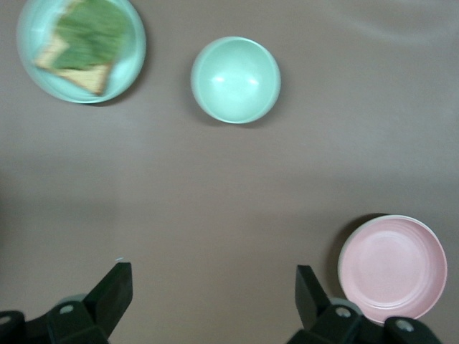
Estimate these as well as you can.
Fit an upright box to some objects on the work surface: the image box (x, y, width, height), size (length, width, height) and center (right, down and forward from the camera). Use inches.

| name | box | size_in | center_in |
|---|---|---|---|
| mint green bowl | [191, 37, 89, 87] | [5.5, 5.2, 2.0] | [0.4, -5.9, 18.5] |

